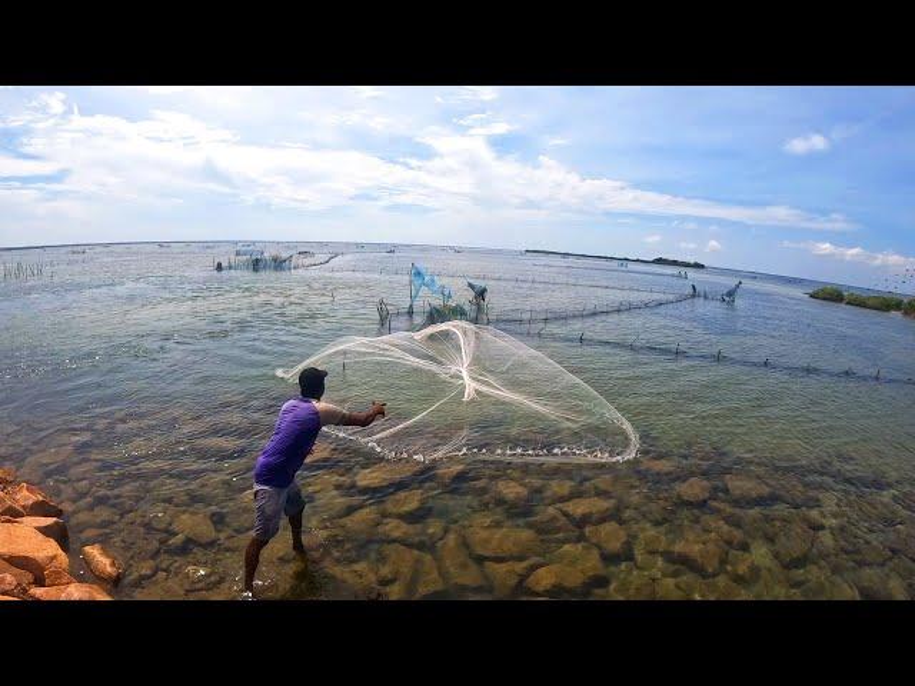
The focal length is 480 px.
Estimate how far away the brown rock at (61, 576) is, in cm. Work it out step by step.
Edge pixels: (44, 582), (75, 580)
Actual span ≈ 33.2 cm
Apparent span = sqrt((75 - 44)^2 + (582 - 580)^2) = 31 px
Distance from the camera = focal length * actual span / apparent span = 480 * 33.2 / 31 = 514.1 cm
